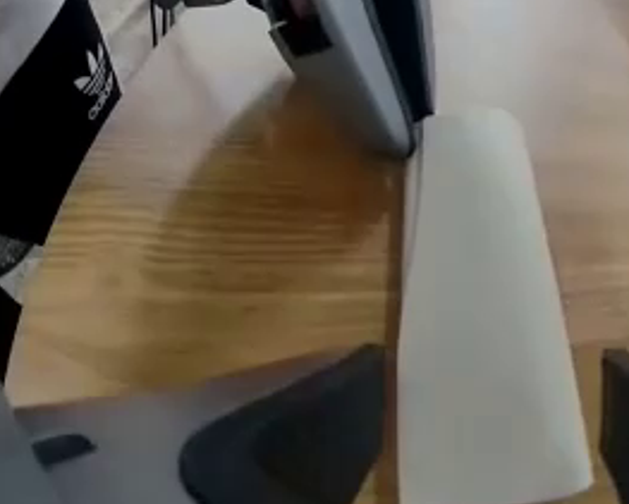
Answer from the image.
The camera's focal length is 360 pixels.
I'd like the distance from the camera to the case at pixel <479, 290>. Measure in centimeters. 12.9
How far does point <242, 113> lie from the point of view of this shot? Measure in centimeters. 19.1
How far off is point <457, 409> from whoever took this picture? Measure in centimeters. 11.7
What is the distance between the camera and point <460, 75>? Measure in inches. 8.1
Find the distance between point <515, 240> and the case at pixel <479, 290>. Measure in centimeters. 2.7
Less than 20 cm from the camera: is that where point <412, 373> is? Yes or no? Yes.
